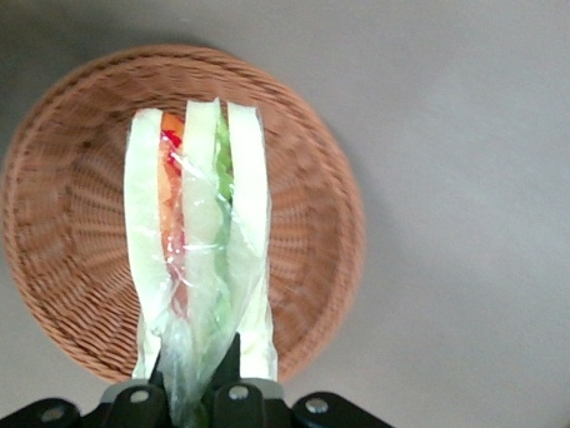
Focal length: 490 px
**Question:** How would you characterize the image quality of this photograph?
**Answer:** Slightly soft and grainy

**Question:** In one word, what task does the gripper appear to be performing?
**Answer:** Grasping

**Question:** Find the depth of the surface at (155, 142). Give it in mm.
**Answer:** 151

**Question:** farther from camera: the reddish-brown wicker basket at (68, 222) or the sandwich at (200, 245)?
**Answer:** reddish-brown wicker basket

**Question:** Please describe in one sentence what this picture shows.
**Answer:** A black gripper holds a sandwich in clear plastic wrapping over a round, reddish-brown wicker basket on a plain grey surface.

